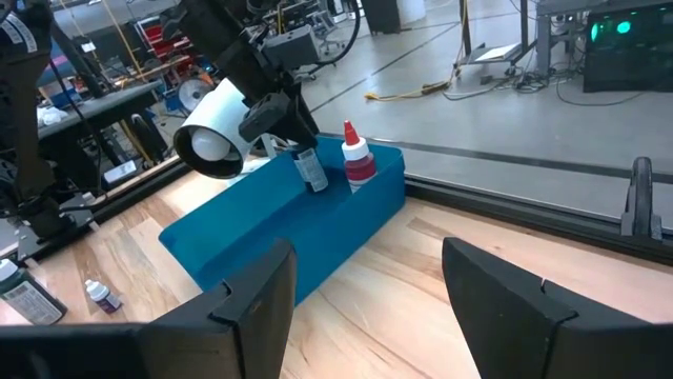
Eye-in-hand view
### Which way should the wrist camera pan, right or left, to push the tiny bottle located at x=108, y=301 out of the image soonest?
right

### Is it false that the tiny bottle located at x=108, y=301 sits left of the photo's centre?
no

